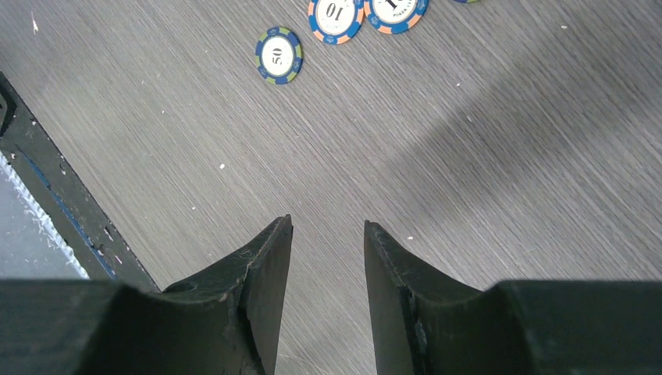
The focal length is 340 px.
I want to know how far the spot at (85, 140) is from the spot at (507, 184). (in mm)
426mm
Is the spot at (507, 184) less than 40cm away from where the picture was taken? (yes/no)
yes
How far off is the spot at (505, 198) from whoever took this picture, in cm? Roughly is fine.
21cm
